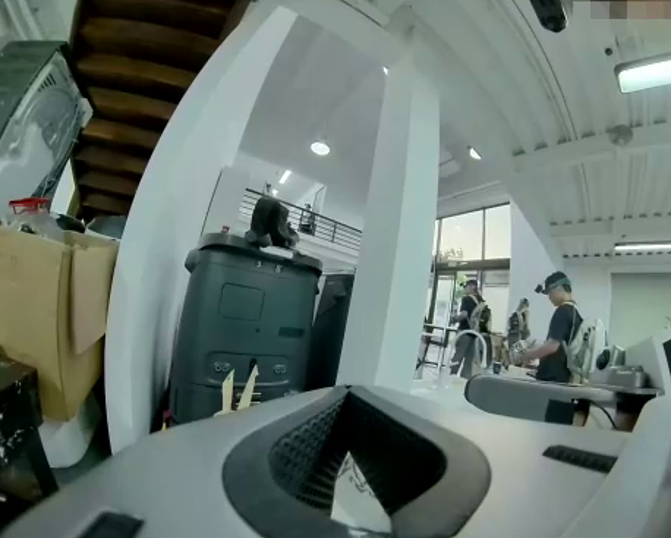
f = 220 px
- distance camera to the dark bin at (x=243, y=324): 0.783 meters
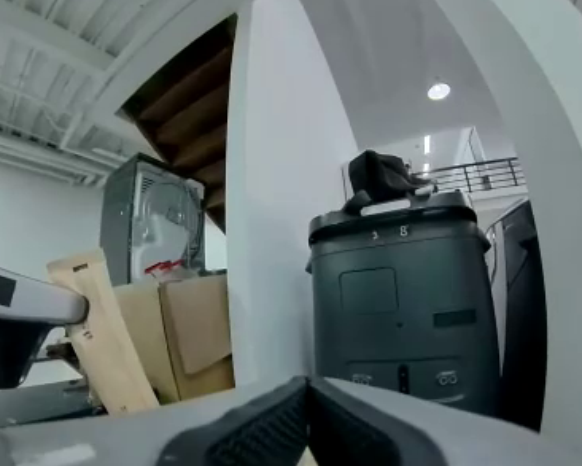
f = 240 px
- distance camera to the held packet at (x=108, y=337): 0.160 meters
